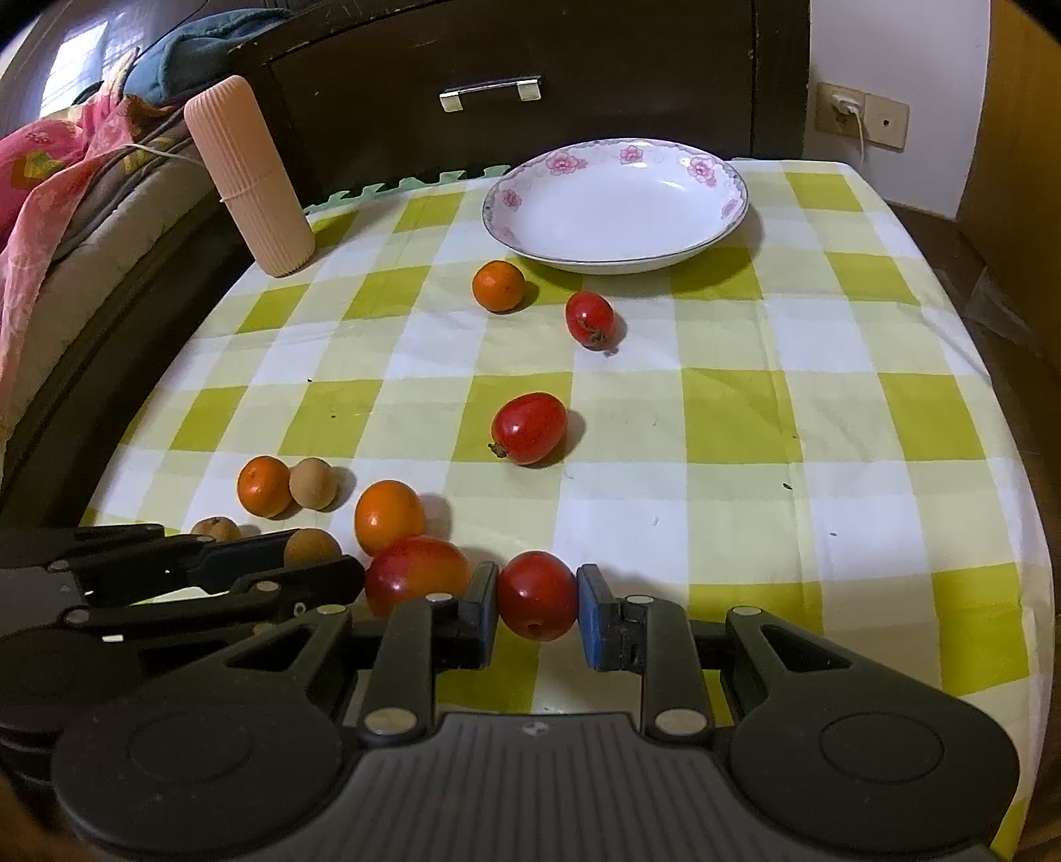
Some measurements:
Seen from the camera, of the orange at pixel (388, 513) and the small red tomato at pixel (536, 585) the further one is the orange.
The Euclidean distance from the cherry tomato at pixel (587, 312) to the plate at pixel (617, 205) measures 14 centimeters.
